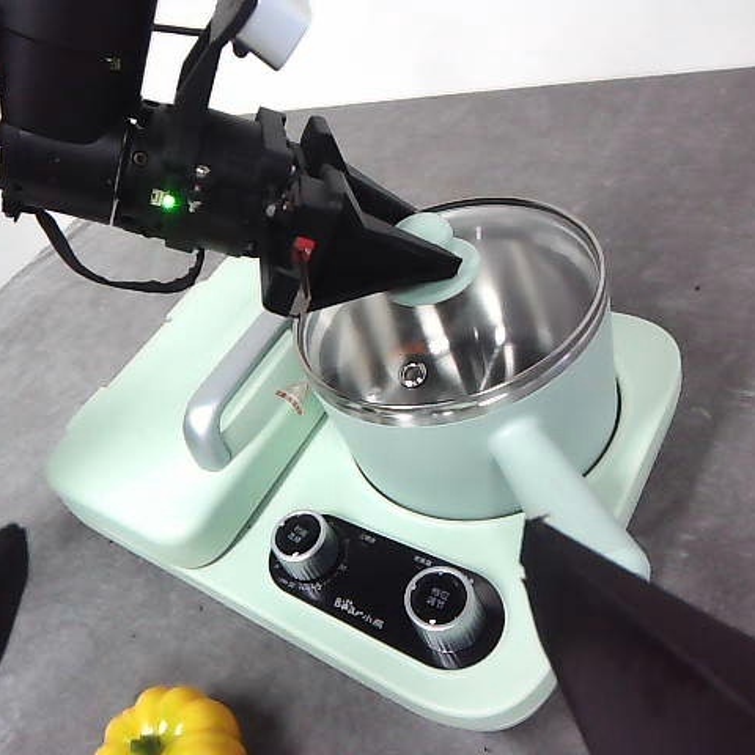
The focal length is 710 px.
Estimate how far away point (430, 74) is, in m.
0.819
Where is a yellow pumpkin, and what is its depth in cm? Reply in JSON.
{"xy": [172, 719], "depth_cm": 36.5}
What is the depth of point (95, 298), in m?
0.829
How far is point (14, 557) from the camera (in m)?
0.117
